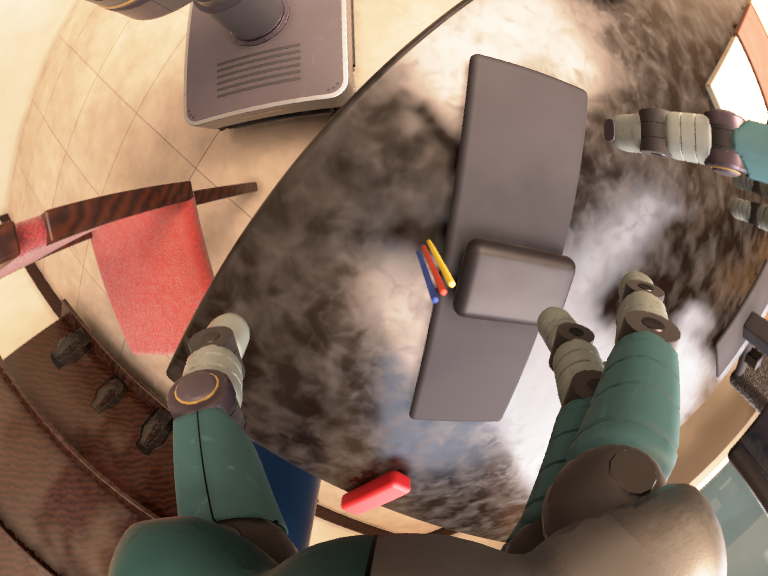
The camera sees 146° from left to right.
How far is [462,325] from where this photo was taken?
1.151ft

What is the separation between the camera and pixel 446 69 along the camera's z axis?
0.259 metres

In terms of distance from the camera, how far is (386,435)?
45.0 centimetres

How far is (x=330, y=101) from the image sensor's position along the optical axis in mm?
726

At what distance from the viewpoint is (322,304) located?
36.3cm

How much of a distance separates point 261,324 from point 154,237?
53.5cm

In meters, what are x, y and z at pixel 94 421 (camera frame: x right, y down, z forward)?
(-1.522, 0.702, 0.948)

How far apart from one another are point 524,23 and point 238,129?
3.523ft

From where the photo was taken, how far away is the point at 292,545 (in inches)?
2.61

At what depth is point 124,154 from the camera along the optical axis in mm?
962

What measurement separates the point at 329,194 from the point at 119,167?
1478 millimetres

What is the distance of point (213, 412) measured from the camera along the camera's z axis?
10.3 centimetres

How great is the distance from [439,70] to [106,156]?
166.9cm

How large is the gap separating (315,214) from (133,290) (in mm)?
766

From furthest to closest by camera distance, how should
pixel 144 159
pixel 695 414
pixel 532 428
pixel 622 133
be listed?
pixel 695 414 > pixel 144 159 > pixel 532 428 > pixel 622 133

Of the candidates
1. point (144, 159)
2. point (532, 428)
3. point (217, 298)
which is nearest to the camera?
point (217, 298)

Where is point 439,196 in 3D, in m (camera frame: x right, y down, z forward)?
(0.060, -0.099, 0.313)

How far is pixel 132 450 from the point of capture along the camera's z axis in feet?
3.394

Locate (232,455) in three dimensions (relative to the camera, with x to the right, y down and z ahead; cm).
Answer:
(-5.4, 6.0, 8.7)

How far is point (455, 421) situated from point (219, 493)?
0.429 meters

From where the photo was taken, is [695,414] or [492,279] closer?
[492,279]

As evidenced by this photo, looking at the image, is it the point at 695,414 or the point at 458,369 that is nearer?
the point at 458,369

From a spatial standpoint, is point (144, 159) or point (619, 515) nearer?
point (619, 515)
